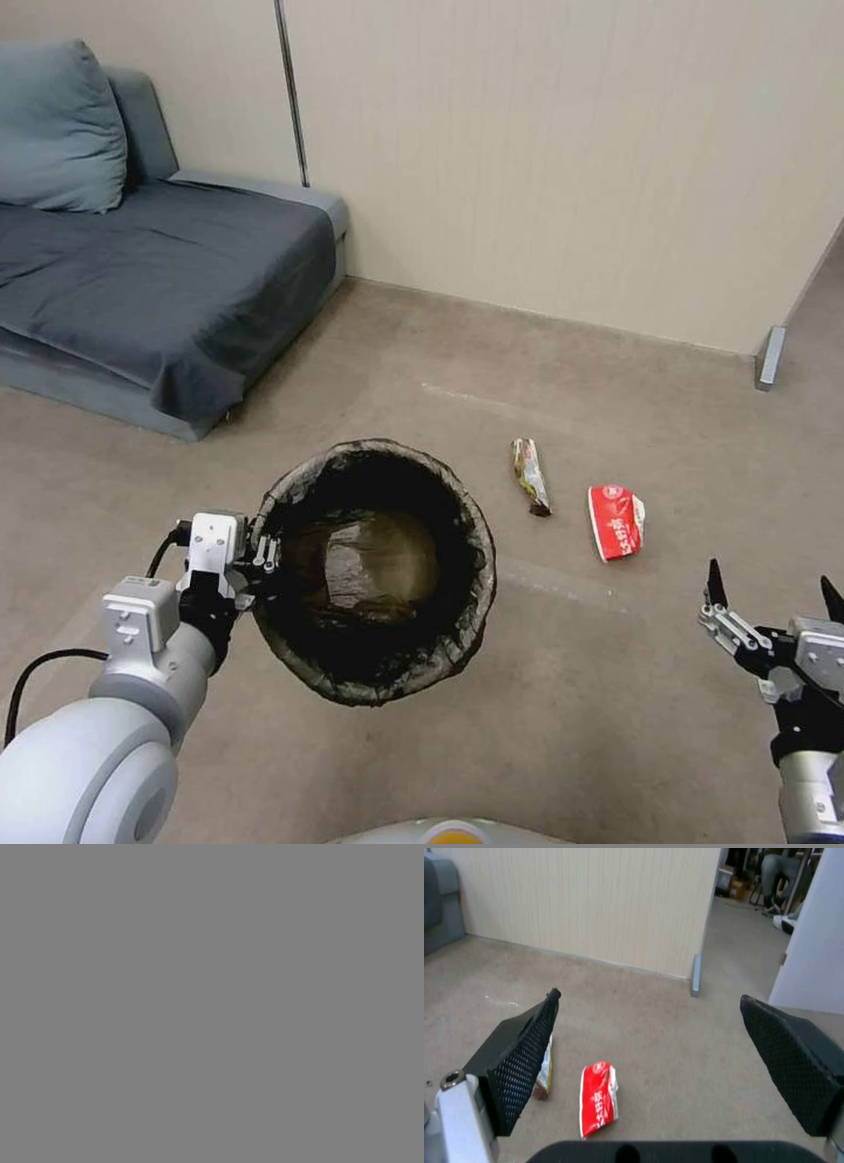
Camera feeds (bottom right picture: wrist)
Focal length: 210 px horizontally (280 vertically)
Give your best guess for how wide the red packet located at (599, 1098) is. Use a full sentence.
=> To fit around the red packet located at (599, 1098), the fingers should spread 9.4 centimetres.
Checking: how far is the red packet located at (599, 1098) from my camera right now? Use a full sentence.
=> The red packet located at (599, 1098) has a depth from the camera of 50.4 centimetres.
